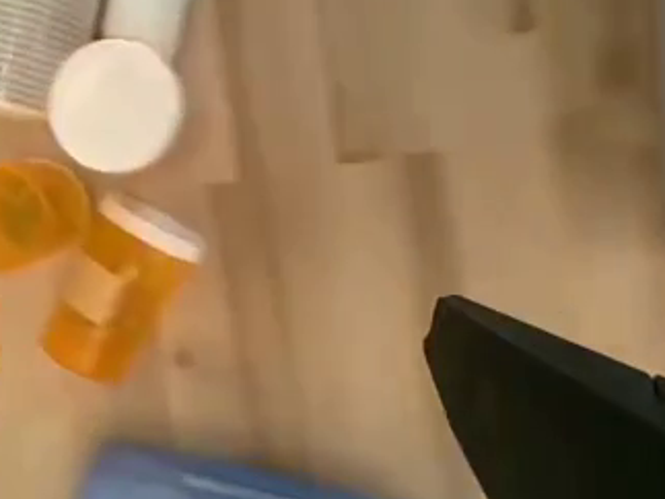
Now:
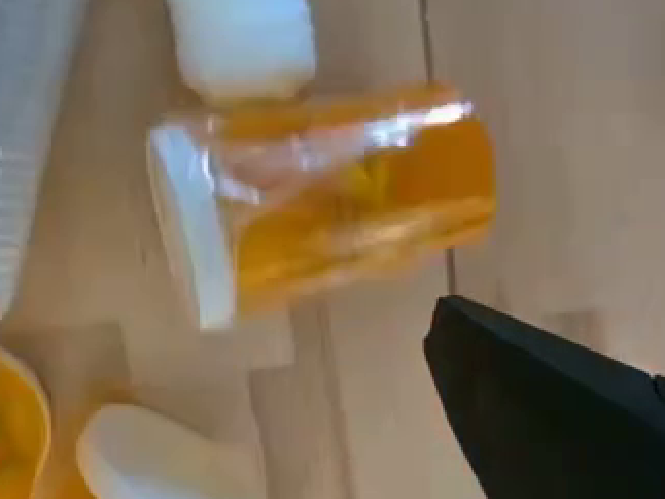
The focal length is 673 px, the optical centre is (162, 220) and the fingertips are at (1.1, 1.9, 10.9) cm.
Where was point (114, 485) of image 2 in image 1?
[122, 213]
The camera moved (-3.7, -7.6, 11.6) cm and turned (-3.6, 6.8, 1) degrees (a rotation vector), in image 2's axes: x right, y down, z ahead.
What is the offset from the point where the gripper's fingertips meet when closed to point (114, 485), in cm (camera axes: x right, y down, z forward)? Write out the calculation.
Same point in image 1: (122, 213)
Lens distortion: small
Corrected for the turn = (122, 213) rotated by (3.6, -6.8, -1) degrees = (40, 172)
Shift in y = 172 - 485 = -313 px
Pixels from centre = 172 - 220 = -48 px
Depth = (focal length · move down - pixels from centre · move ahead) / shift = (673 · (-7.6) - (-48) · 11.6) / (-313) = (-5114.8 - (-556.8)) / (-313) = -4558 / (-313) = 14.6 cm
Right of the camera = (x - centre x) · depth / focal length = (114 - 162) · 14.6 / 673 = -1.0 cm
Down from the camera = (y - centre y) · depth / focal length = (485 - 220) · 14.6 / 673 = 5.7 cm
Offset = (right, down, depth) - fingertips = (-1.0, 5.7, 14.6) - (1.1, 1.9, 10.9) = (-2.1, 3.8, 3.7) cm
Between the fingers? no
